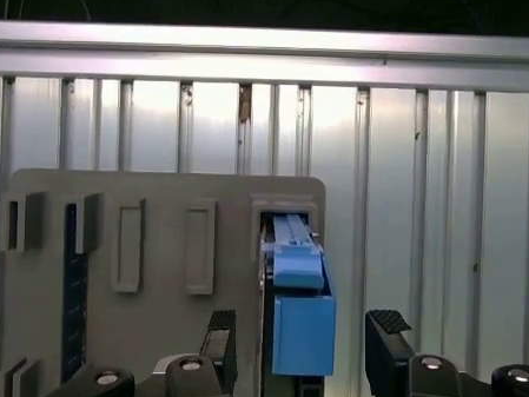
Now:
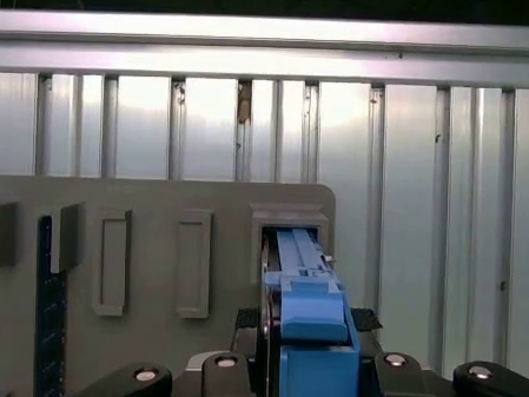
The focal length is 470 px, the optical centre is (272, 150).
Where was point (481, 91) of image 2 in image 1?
[455, 94]
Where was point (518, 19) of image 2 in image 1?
[511, 22]
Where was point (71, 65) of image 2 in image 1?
[92, 70]
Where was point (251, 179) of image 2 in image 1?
[251, 172]
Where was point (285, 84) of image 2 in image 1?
[281, 87]
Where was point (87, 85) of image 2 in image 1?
[105, 88]
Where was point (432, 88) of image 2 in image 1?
[412, 91]
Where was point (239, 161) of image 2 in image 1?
[240, 157]
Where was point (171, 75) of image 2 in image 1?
[180, 80]
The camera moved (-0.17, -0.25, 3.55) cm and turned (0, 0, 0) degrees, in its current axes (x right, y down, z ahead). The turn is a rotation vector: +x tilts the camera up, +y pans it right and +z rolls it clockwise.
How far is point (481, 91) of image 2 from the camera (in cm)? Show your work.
In image 1: (455, 94)
Lens distortion: small
Without the rotation = (455, 94) rotated by (0, 0, 0) degrees = (455, 94)
Disparity in x = 455 - 481 = -26 px
Pixels from centre = 455 - 272 = 183 px
Depth = (focal length · move right - pixels from centre · move ahead) / disparity = (470 · (-0.17) - 183 · 3.55) / (-26) = (-79.9 - 649.65) / (-26) = -729.55 / (-26) = 28.1 cm
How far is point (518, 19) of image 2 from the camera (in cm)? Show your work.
In image 1: (511, 22)
Lens distortion: small
Without the rotation = (511, 22) rotated by (0, 0, 0) degrees = (511, 22)
Disparity in x = 511 - 518 = -7 px, too small to triangulate
Depth ≈ 111.2 cm
